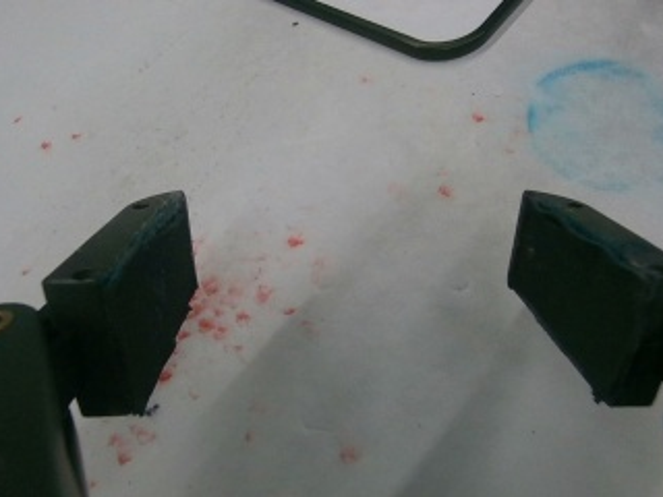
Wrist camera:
Tell me the distance from the camera to point x=436, y=357. Answer in a sentence.
The image puts point x=436, y=357 at a depth of 109 millimetres.

Give me the range from the camera to point x=423, y=338. Answer in a sentence.
The image puts point x=423, y=338 at a depth of 111 millimetres.

Which object, point x=251, y=141 or point x=500, y=363, has more distance to the camera? Answer in a sentence.
As for point x=251, y=141 and point x=500, y=363, the farther away is point x=251, y=141.

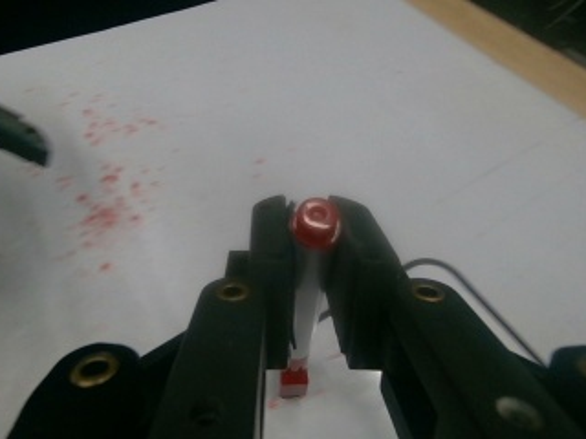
Tell me the distance from the camera to point x=341, y=286. Answer in a sentence.
The image puts point x=341, y=286 at a depth of 89 millimetres.

Give me the range from the camera to point x=564, y=300. Answer in a sentence.
The image puts point x=564, y=300 at a depth of 213 millimetres.

Which object, point x=61, y=183 or point x=138, y=50, has more distance to the camera? Answer in a sentence.
As for point x=61, y=183 and point x=138, y=50, the farther away is point x=138, y=50.

